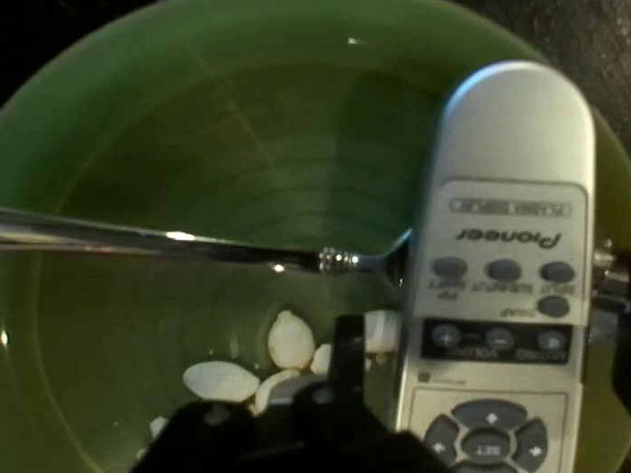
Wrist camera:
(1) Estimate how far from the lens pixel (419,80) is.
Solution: 16.8cm
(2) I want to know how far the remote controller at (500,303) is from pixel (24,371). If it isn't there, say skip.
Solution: 12.8cm
